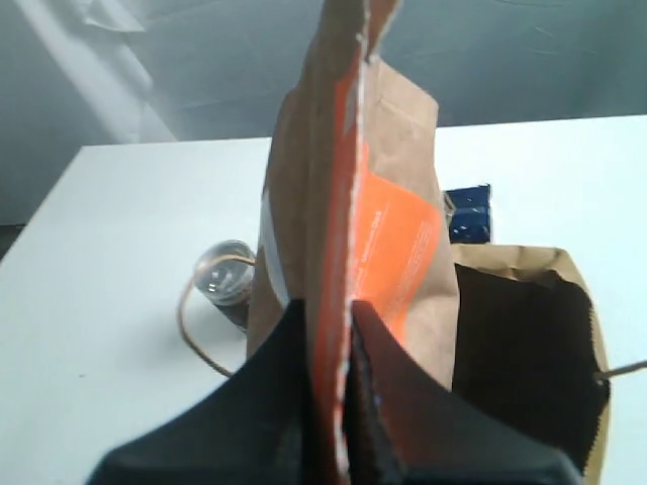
Find which of the blue packet at column 466, row 211 and the point at column 440, row 66 lies farther from the camera. The point at column 440, row 66.
For this image, determine the depth of the can at column 228, row 279. ~57.2 cm.
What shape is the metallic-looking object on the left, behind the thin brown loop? It is cylindrical, with a round end.
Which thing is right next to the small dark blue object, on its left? The brown paper item with an orange patch
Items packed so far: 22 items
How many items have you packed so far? I have packed 22 items so far.
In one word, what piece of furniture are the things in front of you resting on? Table
